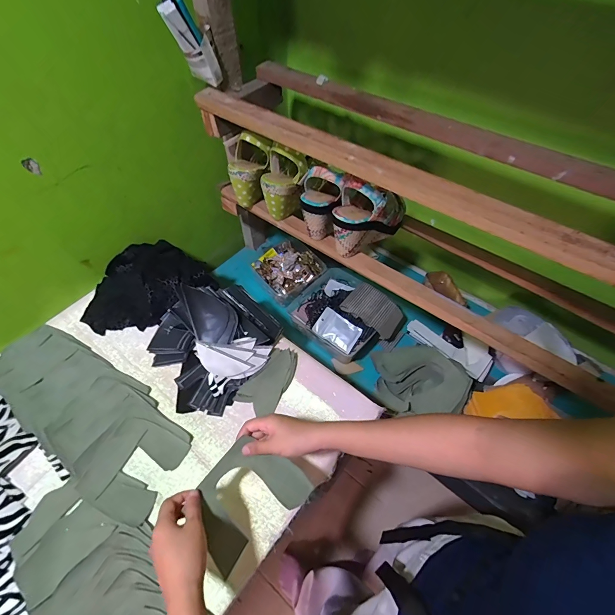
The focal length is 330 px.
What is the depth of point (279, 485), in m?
0.428
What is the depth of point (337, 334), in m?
0.733
